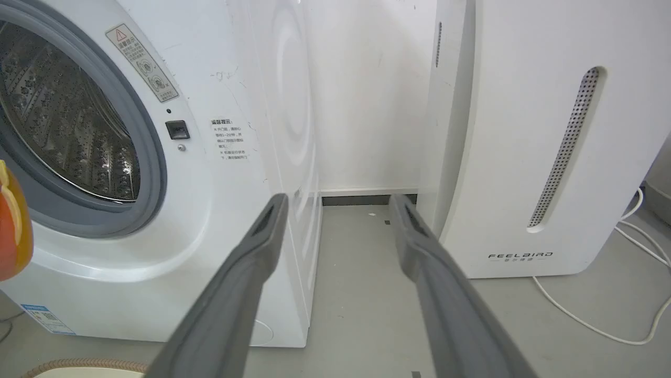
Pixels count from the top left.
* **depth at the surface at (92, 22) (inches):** 9.7
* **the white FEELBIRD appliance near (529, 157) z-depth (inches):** 17.3
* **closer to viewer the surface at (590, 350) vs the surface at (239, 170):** surface at (239, 170)
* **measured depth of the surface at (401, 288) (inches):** 25.6
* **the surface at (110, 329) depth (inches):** 20.6
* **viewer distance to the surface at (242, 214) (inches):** 13.3
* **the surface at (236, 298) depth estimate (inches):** 2.6
